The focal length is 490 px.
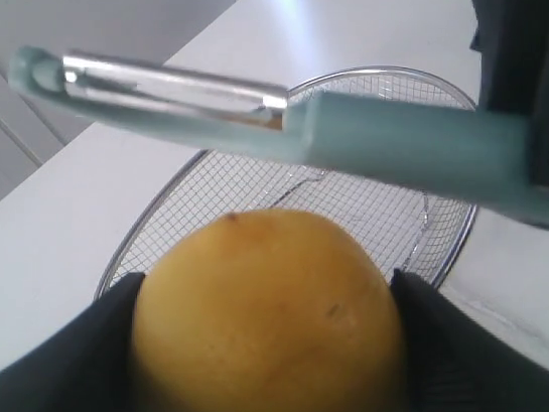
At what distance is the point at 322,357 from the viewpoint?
86mm

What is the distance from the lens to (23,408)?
66 mm

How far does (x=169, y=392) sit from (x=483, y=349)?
53 millimetres

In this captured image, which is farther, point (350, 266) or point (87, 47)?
point (87, 47)

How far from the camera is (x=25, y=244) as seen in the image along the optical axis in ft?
1.688

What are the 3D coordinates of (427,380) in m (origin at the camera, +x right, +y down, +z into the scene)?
(0.029, 0.032, 0.097)

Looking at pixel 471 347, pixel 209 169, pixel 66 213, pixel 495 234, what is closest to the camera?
pixel 471 347

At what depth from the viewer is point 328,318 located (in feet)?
0.290

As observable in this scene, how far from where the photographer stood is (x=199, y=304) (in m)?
0.089

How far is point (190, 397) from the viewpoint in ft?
0.280

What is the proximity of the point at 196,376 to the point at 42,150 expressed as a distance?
3.415ft

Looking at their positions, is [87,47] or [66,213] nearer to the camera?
[66,213]

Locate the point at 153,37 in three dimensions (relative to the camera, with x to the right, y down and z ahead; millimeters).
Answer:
(-277, -385, 1112)

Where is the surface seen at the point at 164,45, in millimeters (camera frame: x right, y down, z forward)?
(-259, -377, 1146)

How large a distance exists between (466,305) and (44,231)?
1.350 feet

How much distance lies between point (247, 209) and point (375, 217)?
0.105 m

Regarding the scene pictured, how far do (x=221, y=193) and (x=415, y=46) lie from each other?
26.2 cm

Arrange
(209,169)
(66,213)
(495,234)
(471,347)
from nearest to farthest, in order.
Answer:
(471,347) < (495,234) < (209,169) < (66,213)

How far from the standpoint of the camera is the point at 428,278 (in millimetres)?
332

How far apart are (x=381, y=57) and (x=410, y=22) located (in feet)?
0.206

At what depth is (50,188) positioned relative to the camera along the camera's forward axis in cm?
56.4

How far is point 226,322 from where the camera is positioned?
8.6 centimetres

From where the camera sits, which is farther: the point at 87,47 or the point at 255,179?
the point at 87,47
